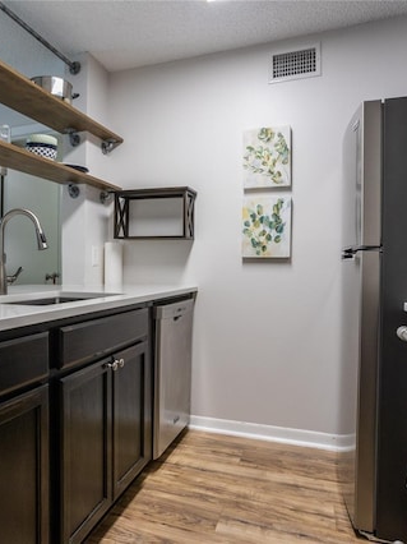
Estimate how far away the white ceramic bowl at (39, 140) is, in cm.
205.7
